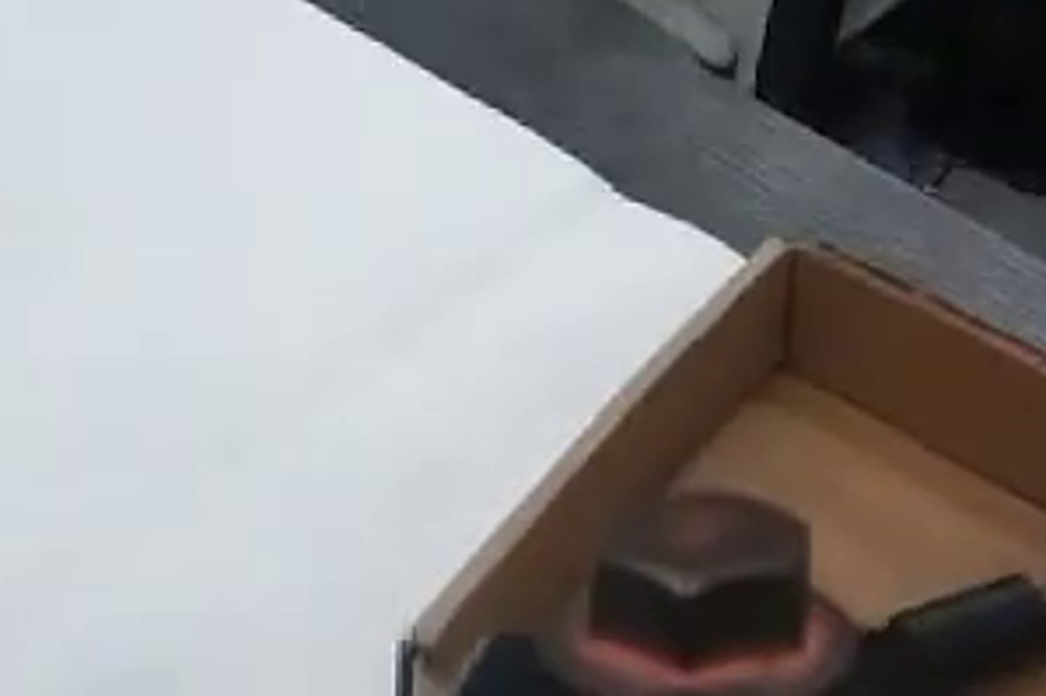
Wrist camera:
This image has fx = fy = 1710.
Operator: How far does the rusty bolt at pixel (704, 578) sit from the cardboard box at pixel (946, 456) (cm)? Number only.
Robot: 33.9
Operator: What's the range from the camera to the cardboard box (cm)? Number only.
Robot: 43.6
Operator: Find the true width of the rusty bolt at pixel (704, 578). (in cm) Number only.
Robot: 1.4
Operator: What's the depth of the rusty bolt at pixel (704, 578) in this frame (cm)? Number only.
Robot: 10.4
